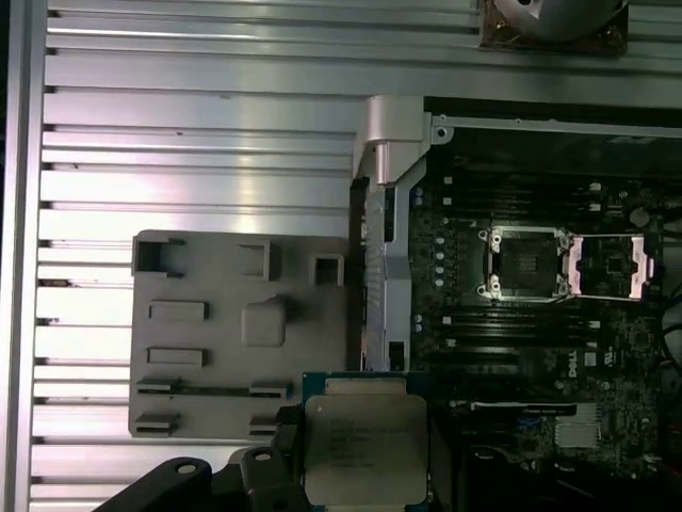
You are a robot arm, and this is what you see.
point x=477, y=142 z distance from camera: 0.319 m
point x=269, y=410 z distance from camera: 0.423 m
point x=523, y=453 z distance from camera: 0.419 m
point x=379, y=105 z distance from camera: 0.271 m
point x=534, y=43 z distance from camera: 0.444 m
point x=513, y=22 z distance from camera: 0.438 m
